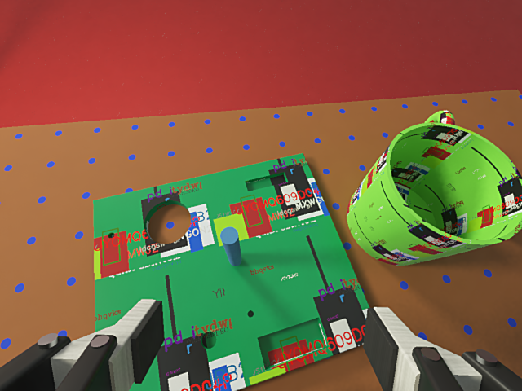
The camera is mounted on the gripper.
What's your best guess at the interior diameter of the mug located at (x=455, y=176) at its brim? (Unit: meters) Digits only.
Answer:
0.079
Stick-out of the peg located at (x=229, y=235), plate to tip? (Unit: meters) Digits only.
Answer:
0.065
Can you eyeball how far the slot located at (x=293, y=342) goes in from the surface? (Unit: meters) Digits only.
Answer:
0.007
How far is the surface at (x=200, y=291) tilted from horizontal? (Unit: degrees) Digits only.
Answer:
0
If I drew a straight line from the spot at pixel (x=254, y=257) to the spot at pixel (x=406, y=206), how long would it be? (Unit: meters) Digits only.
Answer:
0.111
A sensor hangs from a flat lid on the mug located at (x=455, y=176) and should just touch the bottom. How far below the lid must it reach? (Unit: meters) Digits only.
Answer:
0.074
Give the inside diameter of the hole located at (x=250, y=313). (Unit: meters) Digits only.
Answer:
0.004
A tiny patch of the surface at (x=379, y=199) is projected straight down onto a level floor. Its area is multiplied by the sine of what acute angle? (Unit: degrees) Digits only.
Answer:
1
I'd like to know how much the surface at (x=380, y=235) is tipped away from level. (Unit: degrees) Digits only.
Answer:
87
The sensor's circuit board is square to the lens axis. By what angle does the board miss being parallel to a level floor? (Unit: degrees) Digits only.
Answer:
26
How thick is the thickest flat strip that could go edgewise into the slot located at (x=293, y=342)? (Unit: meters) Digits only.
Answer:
0.019
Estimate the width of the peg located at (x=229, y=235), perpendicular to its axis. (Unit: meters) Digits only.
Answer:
0.010
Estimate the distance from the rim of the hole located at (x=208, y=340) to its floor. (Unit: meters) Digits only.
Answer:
0.005
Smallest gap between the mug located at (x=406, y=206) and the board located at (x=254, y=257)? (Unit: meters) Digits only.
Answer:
0.014
